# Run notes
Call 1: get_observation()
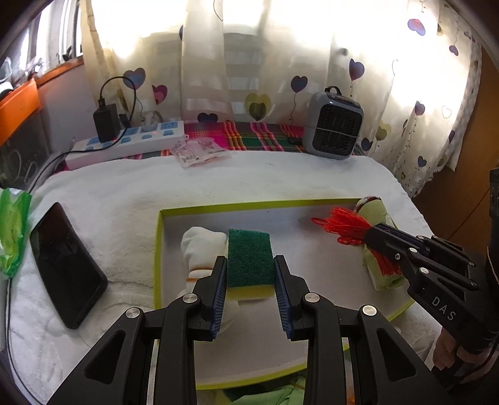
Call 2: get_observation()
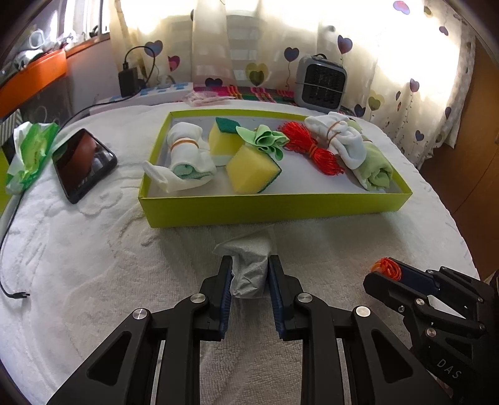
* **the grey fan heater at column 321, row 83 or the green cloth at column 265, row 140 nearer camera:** The green cloth
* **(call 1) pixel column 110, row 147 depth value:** 25.4 cm
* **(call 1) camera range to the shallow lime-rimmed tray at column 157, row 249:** 14.2 cm
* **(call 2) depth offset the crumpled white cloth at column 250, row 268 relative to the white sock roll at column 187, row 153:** -3.7 cm
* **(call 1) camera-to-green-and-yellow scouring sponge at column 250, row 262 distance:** 10.9 cm
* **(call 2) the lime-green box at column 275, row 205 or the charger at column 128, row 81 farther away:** The charger
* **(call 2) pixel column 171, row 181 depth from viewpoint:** 13.0 cm
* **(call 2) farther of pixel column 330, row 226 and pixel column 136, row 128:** Pixel column 136, row 128
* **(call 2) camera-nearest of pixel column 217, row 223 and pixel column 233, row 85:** Pixel column 217, row 223
